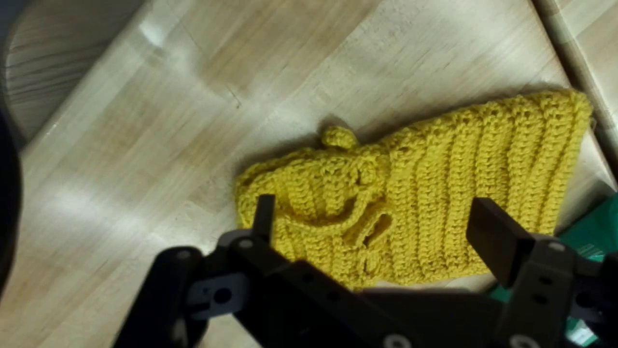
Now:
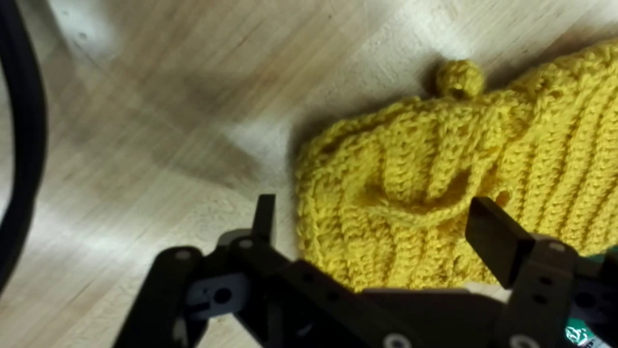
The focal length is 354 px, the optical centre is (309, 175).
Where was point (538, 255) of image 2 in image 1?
on the gripper
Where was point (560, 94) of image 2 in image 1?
[408, 149]
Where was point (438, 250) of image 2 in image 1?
[344, 253]
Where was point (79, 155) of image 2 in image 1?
[98, 187]
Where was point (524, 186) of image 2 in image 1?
[415, 210]
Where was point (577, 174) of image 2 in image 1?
[463, 201]
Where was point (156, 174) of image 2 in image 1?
[141, 198]
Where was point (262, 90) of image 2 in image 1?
[201, 149]
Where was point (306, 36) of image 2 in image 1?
[224, 118]
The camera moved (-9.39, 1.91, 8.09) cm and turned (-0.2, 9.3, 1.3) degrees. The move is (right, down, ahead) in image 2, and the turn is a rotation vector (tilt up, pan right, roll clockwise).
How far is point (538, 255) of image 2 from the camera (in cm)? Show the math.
Same point in image 1: it moves with the camera, so can't triangulate
Estimated depth ≈ 11.0 cm
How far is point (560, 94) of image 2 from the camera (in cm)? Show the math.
Same point in image 1: (408, 149)
Lens distortion: small
Corrected for the turn = (408, 149) rotated by (0.2, -9.3, -1.3) degrees = (348, 147)
Disparity in x = 348 - 560 = -212 px
Pixels from centre = 348 - 309 = 39 px
Depth = (focal length × move right - pixels from centre × move ahead) / disparity = (354 × (-9.39) - 39 × 8.09) / (-212) = (-3324.06 - 315.51) / (-212) = -3639.57 / (-212) = 17.2 cm
